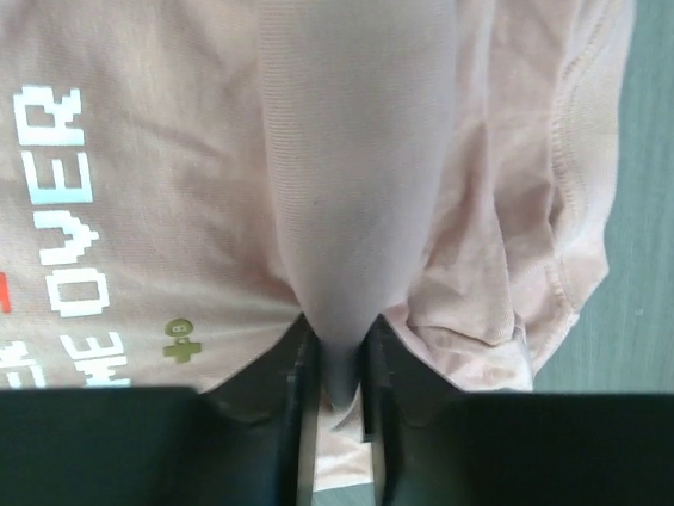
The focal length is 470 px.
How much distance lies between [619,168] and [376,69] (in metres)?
0.147

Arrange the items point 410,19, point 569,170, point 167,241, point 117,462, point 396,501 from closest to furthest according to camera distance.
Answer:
point 117,462 < point 396,501 < point 410,19 < point 167,241 < point 569,170

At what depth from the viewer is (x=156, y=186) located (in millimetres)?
131

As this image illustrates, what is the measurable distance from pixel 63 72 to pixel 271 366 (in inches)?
3.45

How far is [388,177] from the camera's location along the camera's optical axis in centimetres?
12.3

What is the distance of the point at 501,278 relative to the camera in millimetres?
162

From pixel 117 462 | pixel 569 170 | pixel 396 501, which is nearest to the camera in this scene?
pixel 117 462

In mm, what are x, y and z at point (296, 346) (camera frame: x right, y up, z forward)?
(-9, -21, 106)

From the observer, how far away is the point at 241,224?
5.53 inches

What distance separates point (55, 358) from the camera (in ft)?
0.469

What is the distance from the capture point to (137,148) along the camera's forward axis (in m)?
0.126

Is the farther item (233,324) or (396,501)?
(233,324)

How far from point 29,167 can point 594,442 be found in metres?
0.136

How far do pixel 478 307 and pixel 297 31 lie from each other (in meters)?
0.107

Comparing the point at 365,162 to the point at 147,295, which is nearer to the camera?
the point at 365,162

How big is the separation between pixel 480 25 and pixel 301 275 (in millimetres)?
88

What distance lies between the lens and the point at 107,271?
0.446 feet

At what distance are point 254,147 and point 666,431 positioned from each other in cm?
11.8

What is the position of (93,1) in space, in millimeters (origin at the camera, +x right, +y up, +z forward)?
(-57, 59, 111)

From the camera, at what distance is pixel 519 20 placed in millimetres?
139

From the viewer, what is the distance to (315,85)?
114 mm

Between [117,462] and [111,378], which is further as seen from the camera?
[111,378]

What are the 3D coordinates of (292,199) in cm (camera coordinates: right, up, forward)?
(-1.2, 1.4, 12.4)
